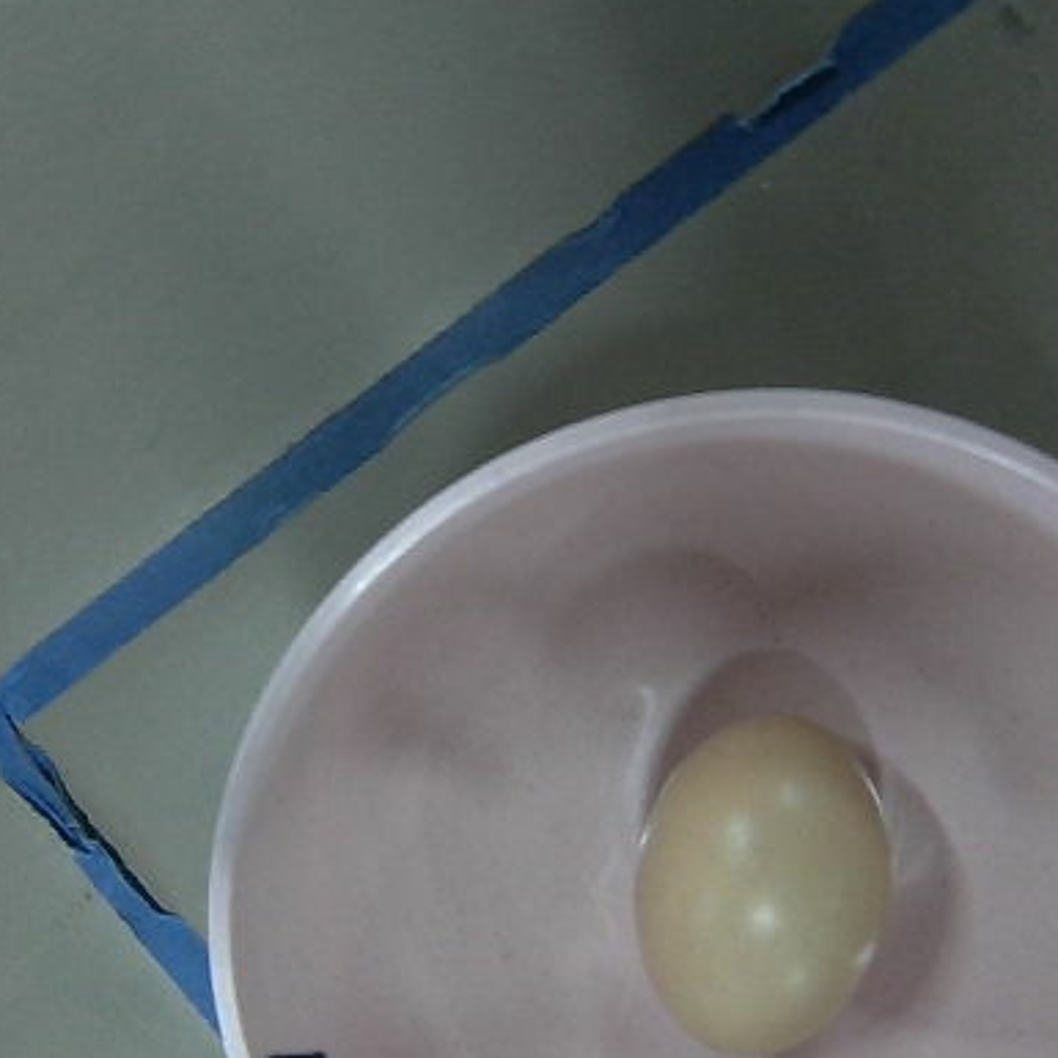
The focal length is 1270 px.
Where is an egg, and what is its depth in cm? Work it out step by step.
Location: (768, 858)
Edges: (763, 718), (763, 1053)
Size in the image = 1053 - 718 = 335 px
True size ≈ 5.6 cm
Depth = focal length × true size / size in the image = 1270 × 5.6 / 335 = 21.2 cm
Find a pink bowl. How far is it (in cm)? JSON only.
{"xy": [878, 570], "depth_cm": 20.9}
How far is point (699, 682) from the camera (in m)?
0.23
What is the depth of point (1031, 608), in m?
0.19
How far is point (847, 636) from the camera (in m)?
0.22
